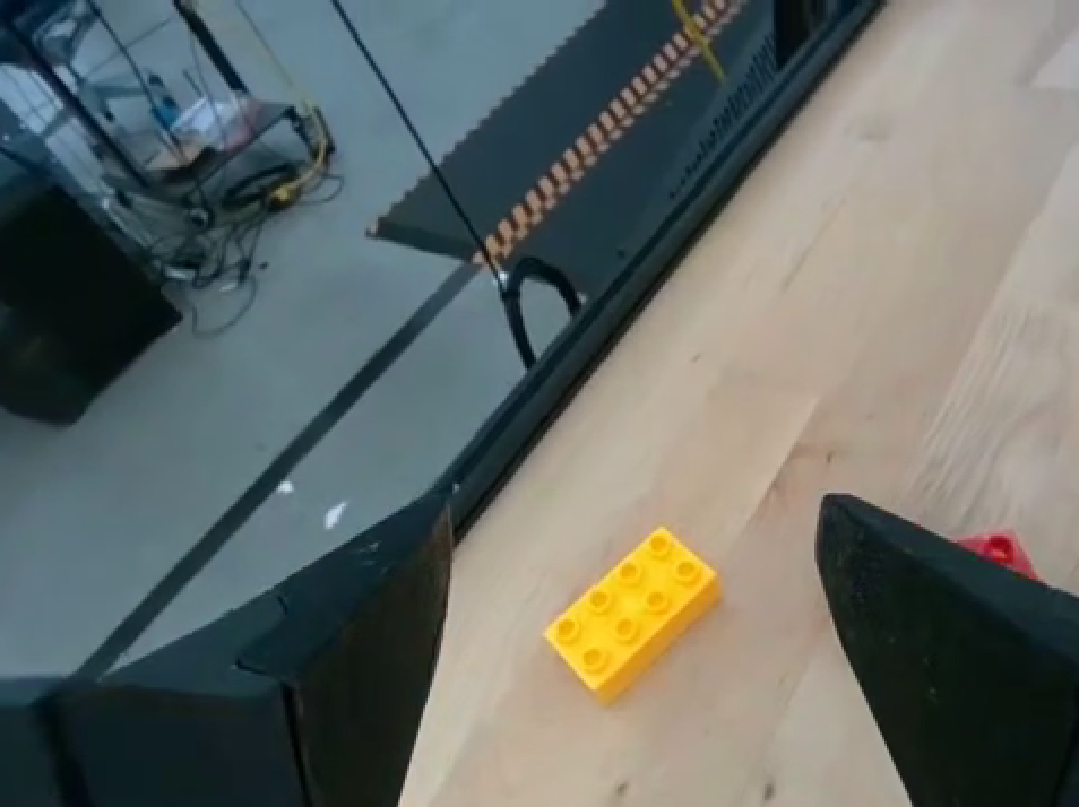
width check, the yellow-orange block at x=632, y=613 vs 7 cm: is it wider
No.
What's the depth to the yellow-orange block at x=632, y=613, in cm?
27.8 cm.
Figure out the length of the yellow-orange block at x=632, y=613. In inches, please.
2.5 in.
